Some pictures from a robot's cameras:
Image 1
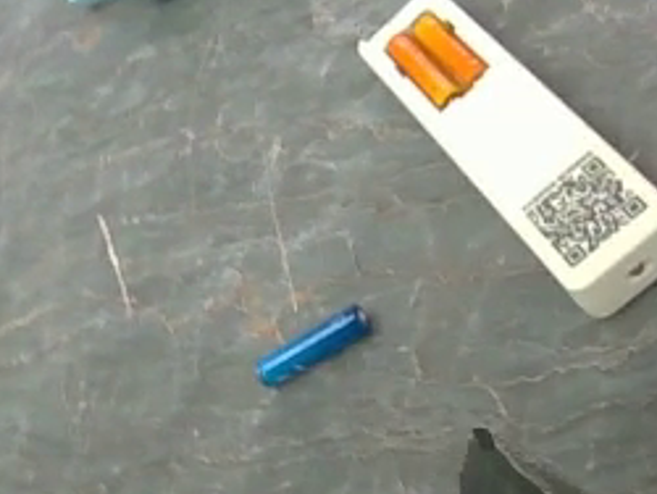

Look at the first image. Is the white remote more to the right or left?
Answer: right
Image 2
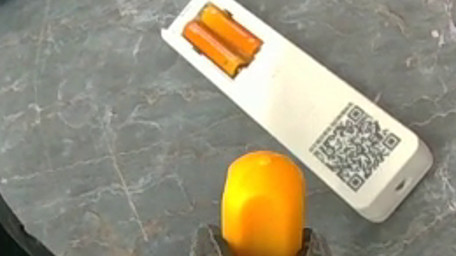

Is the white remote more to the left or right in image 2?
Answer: right
